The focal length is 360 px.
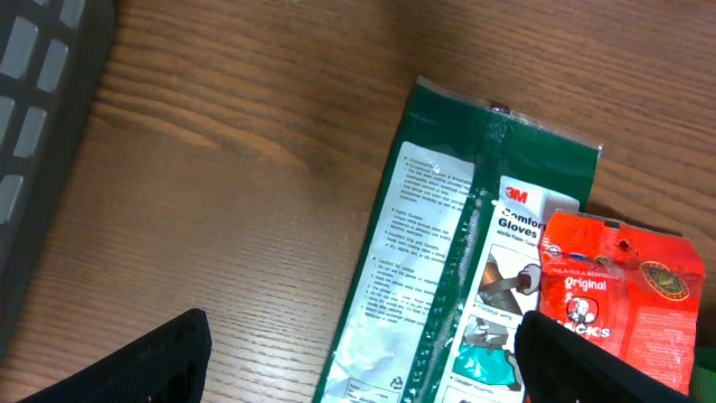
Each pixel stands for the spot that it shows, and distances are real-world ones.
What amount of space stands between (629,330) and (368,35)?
25.2cm

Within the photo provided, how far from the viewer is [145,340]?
0.244 feet

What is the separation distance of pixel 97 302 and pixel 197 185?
100 millimetres

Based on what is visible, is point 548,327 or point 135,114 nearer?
point 548,327

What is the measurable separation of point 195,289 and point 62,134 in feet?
0.404

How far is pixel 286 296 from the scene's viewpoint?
243mm

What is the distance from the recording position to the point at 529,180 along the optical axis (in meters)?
0.246

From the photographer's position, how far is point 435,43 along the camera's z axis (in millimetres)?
255

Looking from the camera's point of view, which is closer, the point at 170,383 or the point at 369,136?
the point at 170,383

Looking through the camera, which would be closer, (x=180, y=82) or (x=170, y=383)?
(x=170, y=383)

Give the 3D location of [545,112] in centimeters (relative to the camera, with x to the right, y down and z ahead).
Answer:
(13.4, -6.4, 25.8)

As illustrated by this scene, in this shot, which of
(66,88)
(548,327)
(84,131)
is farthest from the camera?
(84,131)

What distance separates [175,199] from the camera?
24.1cm

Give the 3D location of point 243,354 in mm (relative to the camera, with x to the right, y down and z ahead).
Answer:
(-76, 101, 240)

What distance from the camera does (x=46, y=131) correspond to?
0.201 m

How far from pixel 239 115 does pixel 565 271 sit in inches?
9.23

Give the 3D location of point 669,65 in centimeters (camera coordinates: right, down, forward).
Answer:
(23.0, -10.0, 26.5)

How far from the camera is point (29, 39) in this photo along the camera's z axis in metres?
0.170

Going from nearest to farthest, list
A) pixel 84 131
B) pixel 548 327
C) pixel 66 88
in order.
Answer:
pixel 548 327 → pixel 66 88 → pixel 84 131

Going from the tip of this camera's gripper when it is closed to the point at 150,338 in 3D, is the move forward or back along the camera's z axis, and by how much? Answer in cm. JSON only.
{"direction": "back", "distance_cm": 2.0}

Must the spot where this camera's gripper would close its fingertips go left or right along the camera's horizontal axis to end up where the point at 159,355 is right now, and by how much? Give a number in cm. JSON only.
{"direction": "left", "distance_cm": 4.0}

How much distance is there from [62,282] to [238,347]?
123 mm

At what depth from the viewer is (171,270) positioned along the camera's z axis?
0.785ft

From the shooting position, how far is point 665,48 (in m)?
0.265

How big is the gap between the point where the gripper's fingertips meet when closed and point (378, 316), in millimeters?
147

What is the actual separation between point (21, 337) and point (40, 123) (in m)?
0.143

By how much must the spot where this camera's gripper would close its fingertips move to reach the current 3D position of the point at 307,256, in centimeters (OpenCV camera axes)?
(-3.3, 0.3, 14.9)
